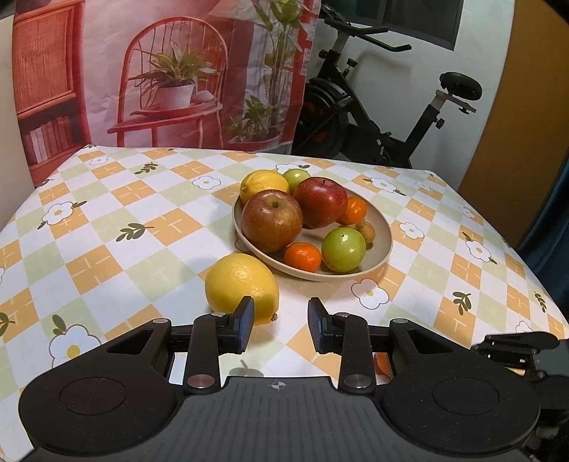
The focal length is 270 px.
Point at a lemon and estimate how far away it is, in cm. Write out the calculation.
Location: (238, 275)
Endpoints: (206, 274), (278, 298)
Size in the image = sqrt((278 - 206)^2 + (298 - 274)^2) = 76 px
Real size ≈ 5.9 cm
Depth = focal length * real size / size in the image = 270 * 5.9 / 76 = 21.0 cm
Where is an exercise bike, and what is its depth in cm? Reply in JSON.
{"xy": [324, 132], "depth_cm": 134.9}
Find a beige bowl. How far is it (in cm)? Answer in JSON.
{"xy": [380, 251], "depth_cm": 29.9}
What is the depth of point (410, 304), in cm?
26.1
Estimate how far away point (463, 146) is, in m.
1.119
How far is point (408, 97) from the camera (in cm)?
119.3
